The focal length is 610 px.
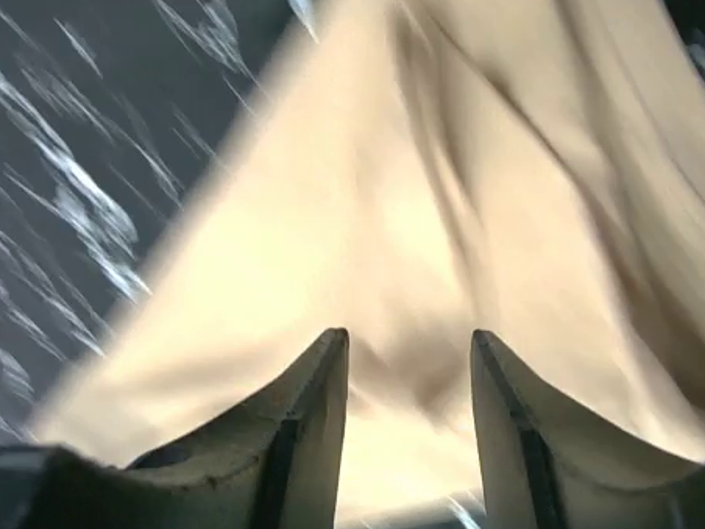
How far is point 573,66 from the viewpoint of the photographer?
0.614 ft

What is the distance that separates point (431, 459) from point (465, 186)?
0.175 m

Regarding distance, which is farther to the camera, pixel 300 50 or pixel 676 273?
pixel 300 50

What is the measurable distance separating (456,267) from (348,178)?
0.058 m

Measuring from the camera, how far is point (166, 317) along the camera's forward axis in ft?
1.273

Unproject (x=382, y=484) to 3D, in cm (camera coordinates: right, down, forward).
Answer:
(1.9, 13.6, 37.8)

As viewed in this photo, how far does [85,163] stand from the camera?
35.3 centimetres

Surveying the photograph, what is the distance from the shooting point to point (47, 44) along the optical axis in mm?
314

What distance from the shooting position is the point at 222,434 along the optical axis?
8.6cm

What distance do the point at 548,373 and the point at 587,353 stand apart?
0.020 meters

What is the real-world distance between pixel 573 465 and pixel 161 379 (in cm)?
40.5

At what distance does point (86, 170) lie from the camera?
1.168 ft

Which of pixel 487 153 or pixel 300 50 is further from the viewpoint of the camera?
pixel 300 50

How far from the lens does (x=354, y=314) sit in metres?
0.298

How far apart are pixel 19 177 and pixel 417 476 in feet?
0.990

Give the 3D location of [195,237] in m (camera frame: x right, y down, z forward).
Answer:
(-0.082, -0.014, 0.332)

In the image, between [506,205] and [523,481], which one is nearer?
[523,481]

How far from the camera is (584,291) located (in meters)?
0.231

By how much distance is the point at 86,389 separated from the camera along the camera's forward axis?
0.506 m

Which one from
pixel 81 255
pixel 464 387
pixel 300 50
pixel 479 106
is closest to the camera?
pixel 479 106

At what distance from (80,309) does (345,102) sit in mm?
300

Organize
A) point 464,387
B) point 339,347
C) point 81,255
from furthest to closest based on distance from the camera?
point 81,255
point 464,387
point 339,347

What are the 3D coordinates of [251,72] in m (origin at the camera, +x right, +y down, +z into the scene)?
(-0.042, -0.080, 0.260)
